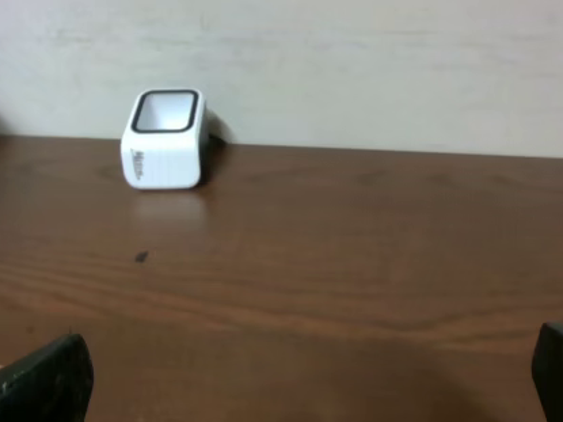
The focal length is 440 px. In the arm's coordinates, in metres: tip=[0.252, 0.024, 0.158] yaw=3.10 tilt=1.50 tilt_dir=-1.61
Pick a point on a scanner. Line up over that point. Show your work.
Scanner: pixel (163, 148)
Going straight down, the gripper lands: below the image
Gap right in the image ≈ -0.158 m
Gap up in the image ≈ 0.388 m
Image right, in the arm's axes = (cos(yaw), sin(yaw)) = (cos(3.10), sin(3.10)) = (-0.999, 0.042)
Image up, in the arm's axes = (-sin(yaw), cos(yaw)) = (-0.042, -0.999)
Move = gap right × image right + gap up × image up = -0.158 × (-0.999, 0.042) + 0.388 × (-0.042, -0.999) = (0.142, -0.394) m
New position = tip + move = (0.252, 0.024) + (0.142, -0.394) = (0.394, -0.370) m
Distance to move = √(0.142² + (-0.394)²) = 0.419 m
Lined up before moving (within 0.02 m)? 0.419 ≥ 0.02, so no
